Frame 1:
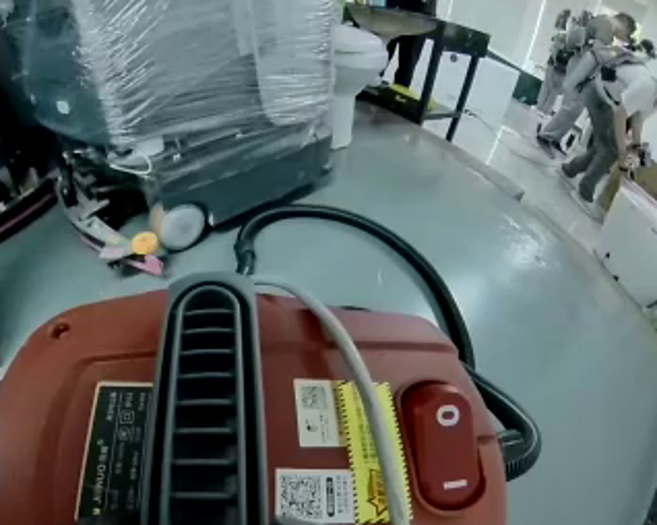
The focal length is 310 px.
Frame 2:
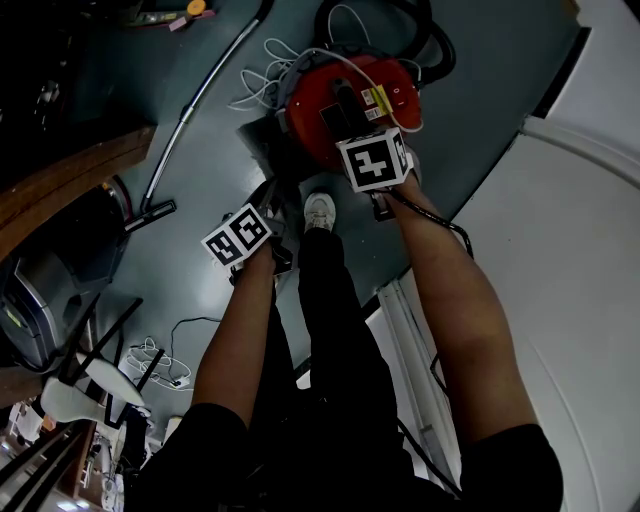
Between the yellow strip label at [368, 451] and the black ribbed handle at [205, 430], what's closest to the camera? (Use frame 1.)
The black ribbed handle.
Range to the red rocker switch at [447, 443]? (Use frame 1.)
Approx. 12.8 cm.
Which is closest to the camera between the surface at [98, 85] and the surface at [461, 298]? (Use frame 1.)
The surface at [98, 85].
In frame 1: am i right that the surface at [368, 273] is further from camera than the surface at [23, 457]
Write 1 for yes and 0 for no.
1
